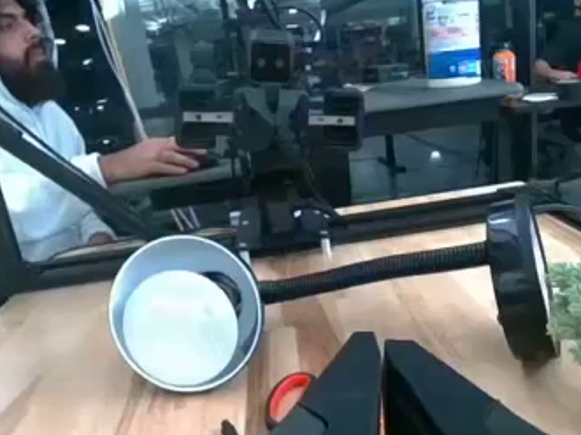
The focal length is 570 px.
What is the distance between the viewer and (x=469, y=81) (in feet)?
3.614

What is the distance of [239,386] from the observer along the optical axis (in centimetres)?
45.3

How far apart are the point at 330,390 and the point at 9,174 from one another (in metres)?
0.790

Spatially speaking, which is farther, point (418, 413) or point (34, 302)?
point (34, 302)

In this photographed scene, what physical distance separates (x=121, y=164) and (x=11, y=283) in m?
0.340

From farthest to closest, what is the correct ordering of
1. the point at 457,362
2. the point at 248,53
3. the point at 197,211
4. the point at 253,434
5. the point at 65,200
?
1. the point at 197,211
2. the point at 65,200
3. the point at 248,53
4. the point at 457,362
5. the point at 253,434

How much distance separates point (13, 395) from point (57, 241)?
14.97 inches

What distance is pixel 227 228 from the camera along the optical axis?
86.1 centimetres

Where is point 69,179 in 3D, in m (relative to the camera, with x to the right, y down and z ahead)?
(-0.267, -0.044, 0.718)

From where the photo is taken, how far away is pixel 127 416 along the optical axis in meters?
0.438

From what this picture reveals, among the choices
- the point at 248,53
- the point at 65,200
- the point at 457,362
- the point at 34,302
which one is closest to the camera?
the point at 457,362

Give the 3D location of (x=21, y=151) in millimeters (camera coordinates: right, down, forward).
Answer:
(-317, -77, 707)

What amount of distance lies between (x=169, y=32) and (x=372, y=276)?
3.466m

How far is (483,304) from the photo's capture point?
53.1cm

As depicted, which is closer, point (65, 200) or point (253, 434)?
point (253, 434)

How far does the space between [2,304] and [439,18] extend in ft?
2.866

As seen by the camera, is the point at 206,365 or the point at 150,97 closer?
the point at 206,365

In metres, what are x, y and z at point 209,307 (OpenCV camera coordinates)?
(-0.063, 0.072, 0.452)

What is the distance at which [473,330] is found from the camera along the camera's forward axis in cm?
48.5

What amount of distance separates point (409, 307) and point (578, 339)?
0.245 m

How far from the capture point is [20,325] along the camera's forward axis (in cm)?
65.6

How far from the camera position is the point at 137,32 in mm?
3652

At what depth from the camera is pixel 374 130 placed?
40.34 inches
